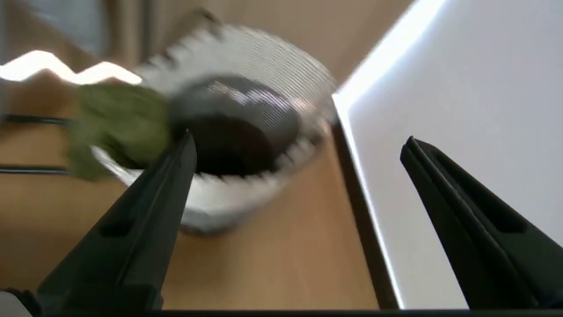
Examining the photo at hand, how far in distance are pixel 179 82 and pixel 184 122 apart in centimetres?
17.8

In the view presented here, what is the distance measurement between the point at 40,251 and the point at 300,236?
2.248ft

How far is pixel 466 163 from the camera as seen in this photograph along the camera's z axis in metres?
0.711

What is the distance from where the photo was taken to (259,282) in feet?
2.719

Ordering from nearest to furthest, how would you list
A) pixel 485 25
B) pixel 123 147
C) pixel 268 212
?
pixel 123 147 → pixel 485 25 → pixel 268 212

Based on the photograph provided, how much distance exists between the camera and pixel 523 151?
2.005ft

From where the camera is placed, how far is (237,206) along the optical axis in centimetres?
55.0

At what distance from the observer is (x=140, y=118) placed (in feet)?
1.519

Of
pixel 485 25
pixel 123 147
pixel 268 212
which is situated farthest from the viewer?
pixel 268 212

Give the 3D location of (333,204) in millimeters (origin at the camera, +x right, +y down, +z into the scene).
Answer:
(192, 163, 1052)

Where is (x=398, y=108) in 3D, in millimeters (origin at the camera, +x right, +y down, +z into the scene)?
(366, -162, 898)

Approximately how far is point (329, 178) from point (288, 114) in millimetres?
378

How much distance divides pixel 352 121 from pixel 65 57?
0.955 metres

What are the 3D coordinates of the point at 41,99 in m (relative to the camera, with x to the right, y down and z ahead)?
(-0.654, -0.168, 0.768)

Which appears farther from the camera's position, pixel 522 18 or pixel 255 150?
pixel 255 150

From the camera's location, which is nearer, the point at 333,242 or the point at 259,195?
the point at 259,195

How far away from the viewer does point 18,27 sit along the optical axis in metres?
0.783

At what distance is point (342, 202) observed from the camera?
107.3 cm

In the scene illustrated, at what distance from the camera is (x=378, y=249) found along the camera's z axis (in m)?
0.960

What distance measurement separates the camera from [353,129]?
1.077 m

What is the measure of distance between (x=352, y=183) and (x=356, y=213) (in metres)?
0.111

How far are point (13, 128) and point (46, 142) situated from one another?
0.079m

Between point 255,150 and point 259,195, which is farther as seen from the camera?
point 255,150
